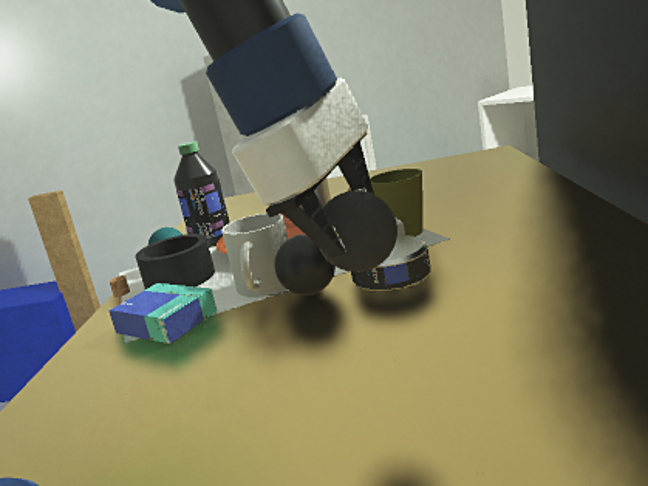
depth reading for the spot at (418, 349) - 47.5 cm
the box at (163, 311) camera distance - 56.9 cm
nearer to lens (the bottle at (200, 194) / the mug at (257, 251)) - the mug
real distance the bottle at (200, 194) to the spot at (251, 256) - 25.3 cm
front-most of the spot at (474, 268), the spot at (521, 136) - the spot at (474, 268)
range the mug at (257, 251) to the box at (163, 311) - 12.2 cm
